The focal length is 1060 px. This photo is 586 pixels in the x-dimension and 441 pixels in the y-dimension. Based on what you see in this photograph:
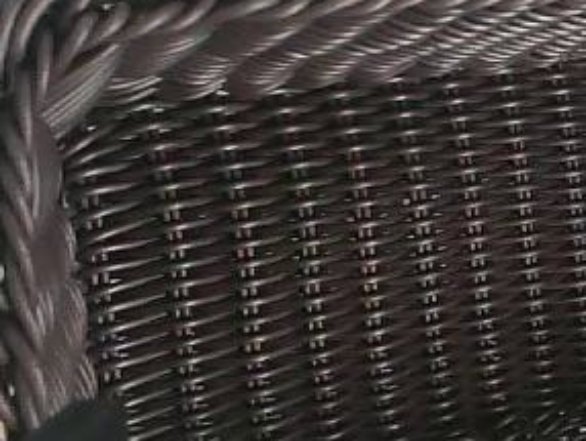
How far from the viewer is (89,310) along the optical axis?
275 millimetres

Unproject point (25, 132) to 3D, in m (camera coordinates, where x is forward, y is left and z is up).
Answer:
(0.168, 0.041, 0.014)

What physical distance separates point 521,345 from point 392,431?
0.167 ft

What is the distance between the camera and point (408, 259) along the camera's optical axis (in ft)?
1.013

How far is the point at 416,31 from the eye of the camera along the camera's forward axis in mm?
219

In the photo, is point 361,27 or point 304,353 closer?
point 361,27

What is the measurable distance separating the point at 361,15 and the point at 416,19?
21 mm

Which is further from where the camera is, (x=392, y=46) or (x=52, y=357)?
(x=392, y=46)

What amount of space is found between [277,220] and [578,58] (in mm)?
111

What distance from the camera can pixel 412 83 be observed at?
0.998ft

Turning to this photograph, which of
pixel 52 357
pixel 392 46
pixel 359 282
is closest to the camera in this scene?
pixel 52 357

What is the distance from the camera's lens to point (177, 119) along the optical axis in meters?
0.279

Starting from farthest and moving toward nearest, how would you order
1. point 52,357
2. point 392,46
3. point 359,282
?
point 359,282 > point 392,46 > point 52,357

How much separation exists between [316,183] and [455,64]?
5.2 centimetres

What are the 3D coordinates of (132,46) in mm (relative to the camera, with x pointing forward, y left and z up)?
(195, 29, 31)

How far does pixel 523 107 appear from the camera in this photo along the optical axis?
0.319 m

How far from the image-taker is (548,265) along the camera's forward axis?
33.0cm

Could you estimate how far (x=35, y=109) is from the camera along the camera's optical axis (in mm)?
170

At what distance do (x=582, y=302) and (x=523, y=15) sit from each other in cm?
13.3

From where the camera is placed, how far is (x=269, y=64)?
0.841 ft

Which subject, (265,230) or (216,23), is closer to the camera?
(216,23)

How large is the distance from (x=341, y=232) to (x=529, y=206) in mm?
65

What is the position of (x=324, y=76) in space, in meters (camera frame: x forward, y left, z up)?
(0.277, -0.008, 0.038)
